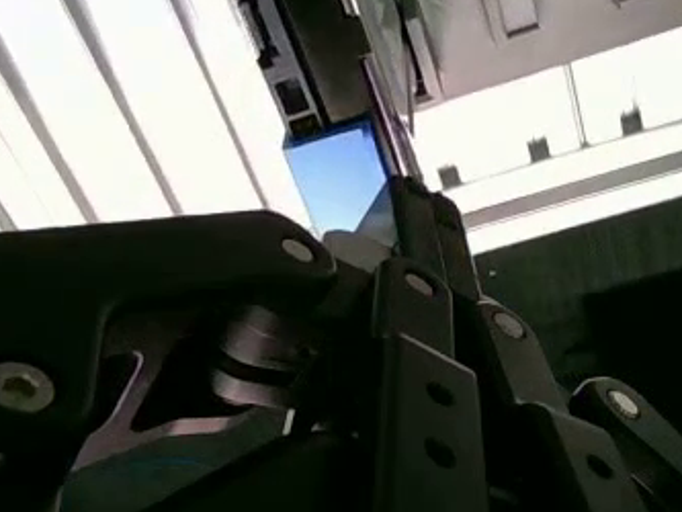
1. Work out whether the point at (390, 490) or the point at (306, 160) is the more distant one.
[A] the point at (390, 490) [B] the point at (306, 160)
B
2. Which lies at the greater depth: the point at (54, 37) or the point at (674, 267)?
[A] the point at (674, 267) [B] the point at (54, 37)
A
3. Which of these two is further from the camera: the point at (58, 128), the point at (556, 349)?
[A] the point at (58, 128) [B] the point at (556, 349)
B
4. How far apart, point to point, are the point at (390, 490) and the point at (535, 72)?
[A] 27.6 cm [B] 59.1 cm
A
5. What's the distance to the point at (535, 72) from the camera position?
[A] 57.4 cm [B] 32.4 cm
B
